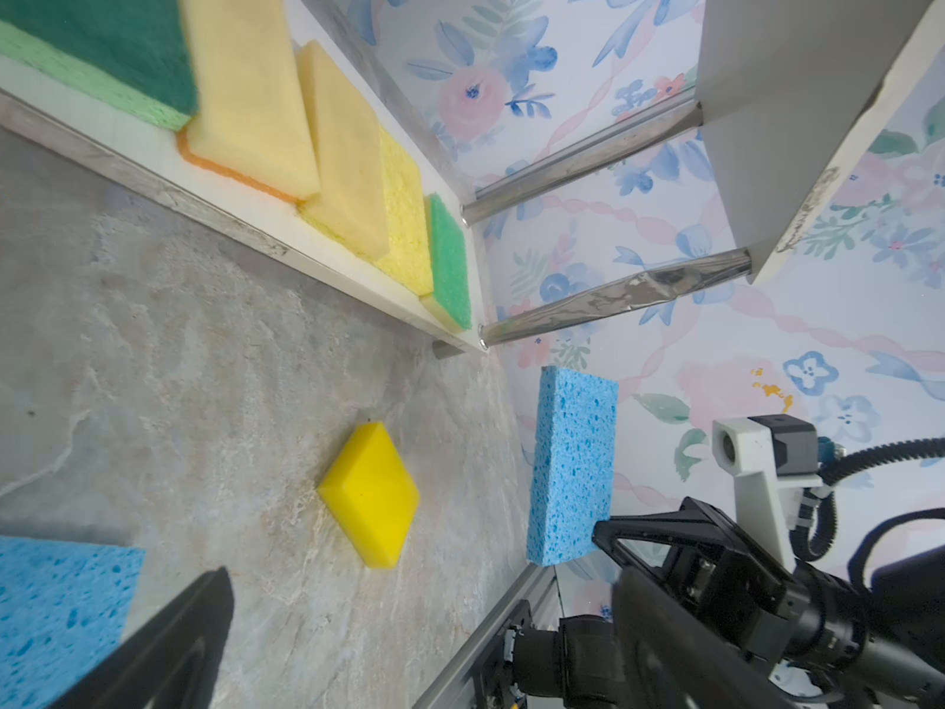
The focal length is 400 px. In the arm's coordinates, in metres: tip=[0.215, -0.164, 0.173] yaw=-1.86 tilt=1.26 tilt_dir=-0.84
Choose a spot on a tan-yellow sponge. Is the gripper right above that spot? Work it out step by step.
Tan-yellow sponge: pixel (404, 264)
Spot straight below the gripper: (105, 596)
Offset right in the picture ≈ 0.112 m
Offset up in the picture ≈ 0.215 m
Picture right, in the arm's axes = (cos(yaw), sin(yaw)) = (cos(-1.86), sin(-1.86)) = (-0.285, -0.958)
Picture up, in the arm's axes = (-sin(yaw), cos(yaw)) = (0.958, -0.285)
Move = offset right · picture right + offset up · picture up = 0.112 · (-0.285, -0.958) + 0.215 · (0.958, -0.285) = (0.174, -0.169) m
Goal = tip + move = (0.215, -0.164) + (0.174, -0.169) = (0.389, -0.333) m
Distance to move = √(0.174² + (-0.169)²) = 0.243 m
Lined up (within 0.02 m)? 0.243 ≥ 0.02, so no
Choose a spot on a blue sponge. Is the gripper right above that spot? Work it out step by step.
Blue sponge: pixel (573, 474)
Spot straight below the gripper: (105, 596)
Offset right in the picture ≈ 0.196 m
Offset up in the picture ≈ 0.064 m
Picture right, in the arm's axes = (cos(yaw), sin(yaw)) = (cos(-1.86), sin(-1.86)) = (-0.285, -0.958)
Picture up, in the arm's axes = (-sin(yaw), cos(yaw)) = (0.958, -0.285)
Move = offset right · picture right + offset up · picture up = 0.196 · (-0.285, -0.958) + 0.064 · (0.958, -0.285) = (0.005, -0.206) m
Goal = tip + move = (0.215, -0.164) + (0.005, -0.206) = (0.220, -0.370) m
Distance to move = √(0.005² + (-0.206)²) = 0.206 m
Lined up (within 0.02 m)? 0.206 ≥ 0.02, so no
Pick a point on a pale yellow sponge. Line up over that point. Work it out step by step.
Pale yellow sponge: pixel (345, 210)
Spot straight below the gripper: (105, 596)
Offset right in the picture ≈ 0.037 m
Offset up in the picture ≈ 0.197 m
Picture right, in the arm's axes = (cos(yaw), sin(yaw)) = (cos(-1.86), sin(-1.86)) = (-0.285, -0.958)
Picture up, in the arm's axes = (-sin(yaw), cos(yaw)) = (0.958, -0.285)
Move = offset right · picture right + offset up · picture up = 0.037 · (-0.285, -0.958) + 0.197 · (0.958, -0.285) = (0.178, -0.092) m
Goal = tip + move = (0.215, -0.164) + (0.178, -0.092) = (0.393, -0.256) m
Distance to move = √(0.178² + (-0.092)²) = 0.200 m
Lined up before moving (within 0.02 m)? 0.200 ≥ 0.02, so no
